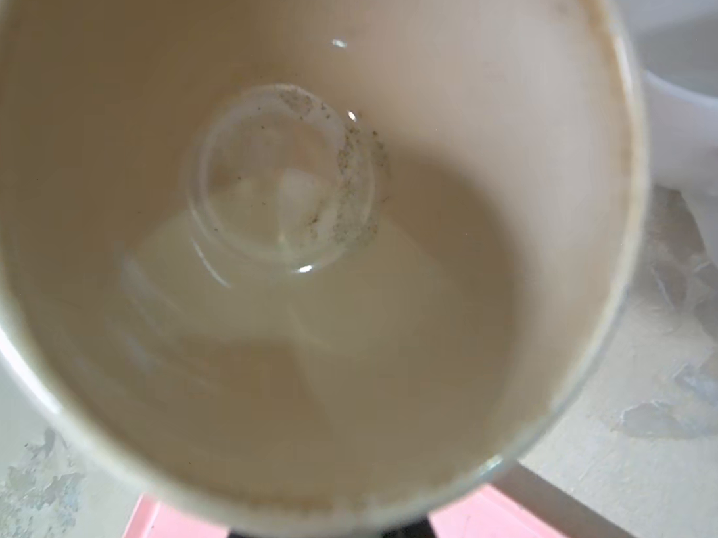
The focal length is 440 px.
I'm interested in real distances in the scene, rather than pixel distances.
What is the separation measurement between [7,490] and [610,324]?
475mm

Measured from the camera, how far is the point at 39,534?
342 millimetres

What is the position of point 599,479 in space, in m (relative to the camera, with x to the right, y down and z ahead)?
(0.101, 0.082, 0.205)

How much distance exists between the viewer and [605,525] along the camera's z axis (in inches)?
7.96

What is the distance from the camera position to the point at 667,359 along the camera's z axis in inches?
7.95

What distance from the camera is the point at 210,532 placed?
0.905 feet

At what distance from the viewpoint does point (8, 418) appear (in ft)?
1.264

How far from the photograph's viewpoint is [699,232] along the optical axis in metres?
0.201

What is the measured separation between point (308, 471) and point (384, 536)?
0.75 inches

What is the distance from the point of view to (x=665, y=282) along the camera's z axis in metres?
0.206

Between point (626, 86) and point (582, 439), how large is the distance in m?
0.188

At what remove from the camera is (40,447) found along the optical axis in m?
0.360

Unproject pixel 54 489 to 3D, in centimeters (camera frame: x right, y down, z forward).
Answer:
(-23.5, 15.7, 34.4)

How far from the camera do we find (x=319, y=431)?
0.069 meters

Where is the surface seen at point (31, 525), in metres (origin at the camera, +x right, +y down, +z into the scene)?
(-0.255, 0.184, 0.348)

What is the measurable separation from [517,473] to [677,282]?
0.106 meters
